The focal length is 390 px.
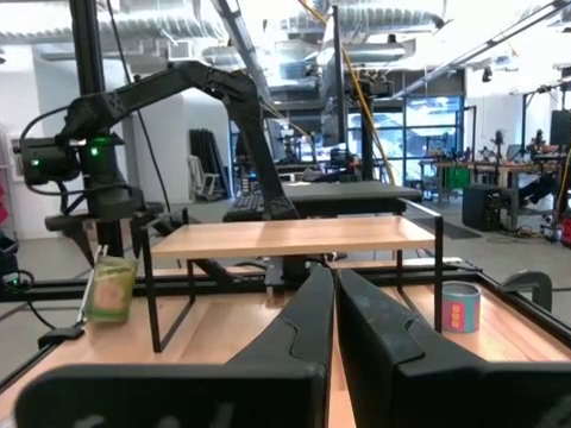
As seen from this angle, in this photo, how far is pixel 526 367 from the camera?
3.5 centimetres

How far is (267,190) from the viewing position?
0.75m

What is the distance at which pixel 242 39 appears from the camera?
3.84 meters

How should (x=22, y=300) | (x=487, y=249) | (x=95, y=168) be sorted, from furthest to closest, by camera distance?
1. (x=487, y=249)
2. (x=22, y=300)
3. (x=95, y=168)

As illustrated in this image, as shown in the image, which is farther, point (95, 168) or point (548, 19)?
point (548, 19)

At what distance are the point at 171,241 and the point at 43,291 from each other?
402mm

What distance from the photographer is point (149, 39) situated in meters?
4.87

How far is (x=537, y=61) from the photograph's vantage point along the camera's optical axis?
5.06 m

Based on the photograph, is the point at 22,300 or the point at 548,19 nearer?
the point at 22,300

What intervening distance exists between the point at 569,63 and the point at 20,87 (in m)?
7.12

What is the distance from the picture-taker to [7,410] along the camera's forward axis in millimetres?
436

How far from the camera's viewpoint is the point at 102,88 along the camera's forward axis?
0.73m

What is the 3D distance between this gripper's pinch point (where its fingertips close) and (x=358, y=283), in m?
0.01

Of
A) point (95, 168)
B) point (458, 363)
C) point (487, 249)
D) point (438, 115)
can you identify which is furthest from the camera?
point (438, 115)

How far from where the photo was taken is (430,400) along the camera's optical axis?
0.05 meters

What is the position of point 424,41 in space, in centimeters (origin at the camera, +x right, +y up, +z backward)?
(186.5, 232.7, -513.4)

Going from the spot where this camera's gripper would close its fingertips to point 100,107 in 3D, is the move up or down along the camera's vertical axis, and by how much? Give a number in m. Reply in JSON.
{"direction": "up", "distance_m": 0.187}

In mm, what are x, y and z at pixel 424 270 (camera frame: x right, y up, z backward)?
(286, -117, -787)

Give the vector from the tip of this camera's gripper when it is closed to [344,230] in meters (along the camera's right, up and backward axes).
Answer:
(0.078, -0.006, -0.497)

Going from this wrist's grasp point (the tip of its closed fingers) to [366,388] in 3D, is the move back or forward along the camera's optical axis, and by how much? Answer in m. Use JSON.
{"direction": "back", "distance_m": 0.034}

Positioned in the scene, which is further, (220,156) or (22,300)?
(220,156)

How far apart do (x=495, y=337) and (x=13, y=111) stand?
601.8cm

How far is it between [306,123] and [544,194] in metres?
3.14

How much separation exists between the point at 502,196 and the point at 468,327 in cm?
496.4

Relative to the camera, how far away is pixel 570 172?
4246 millimetres

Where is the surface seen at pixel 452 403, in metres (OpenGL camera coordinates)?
(0.019, -0.021, -0.042)

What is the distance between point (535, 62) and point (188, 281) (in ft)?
19.70
